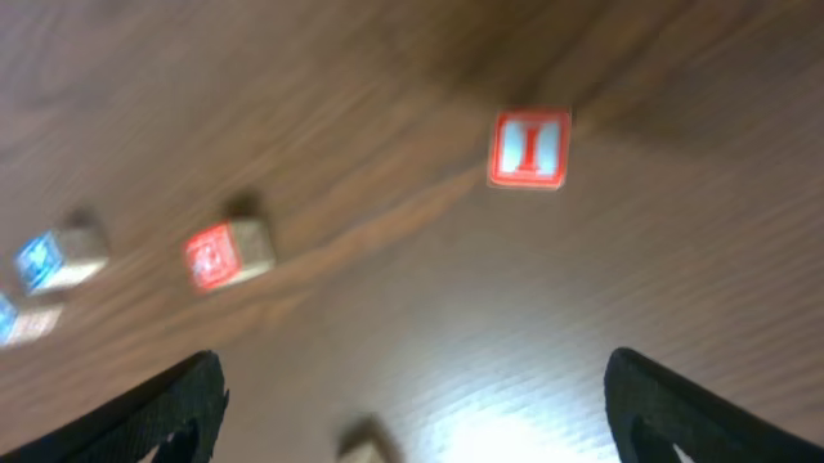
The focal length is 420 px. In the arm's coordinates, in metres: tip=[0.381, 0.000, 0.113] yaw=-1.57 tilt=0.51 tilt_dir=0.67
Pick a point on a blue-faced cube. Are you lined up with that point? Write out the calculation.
Blue-faced cube: pixel (27, 319)
Spot straight below the gripper: (488, 290)
Offset right in the picture ≈ -0.332 m
Offset up in the picture ≈ -0.042 m
Picture right, in the arm's axes = (cos(yaw), sin(yaw)) = (cos(-1.57), sin(-1.57)) = (0.001, -1.000)
Picture up, in the arm's axes = (-sin(yaw), cos(yaw)) = (1.000, 0.001)
Move = offset right × picture right + offset up × picture up = -0.332 × (0.001, -1.000) + (-0.042) × (1.000, 0.001) = (-0.042, 0.332) m
New position = tip + move = (0.381, 0.000) + (-0.042, 0.332) = (0.339, 0.332) m
Length of the move = √((-0.042)² + 0.332²) = 0.335 m
Lined up (within 0.02 m)? 0.335 ≥ 0.02, so no
